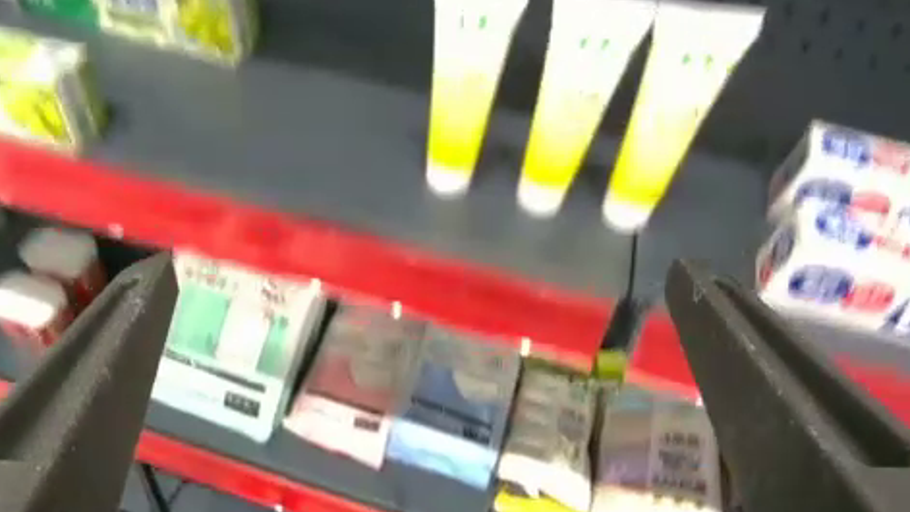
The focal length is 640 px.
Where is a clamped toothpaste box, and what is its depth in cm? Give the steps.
Location: (445, 435)
Edges: (412, 390), (505, 422)
Apparent size = sqrt((505 - 412)**2 + (422 - 390)**2) = 98 px
Real size ~ 10.8 cm
Depth = focal length * real size / apparent size = 640 * 10.8 / 98 = 70.5 cm
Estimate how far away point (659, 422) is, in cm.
67.6
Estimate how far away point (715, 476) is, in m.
0.626
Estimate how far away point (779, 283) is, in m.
0.324
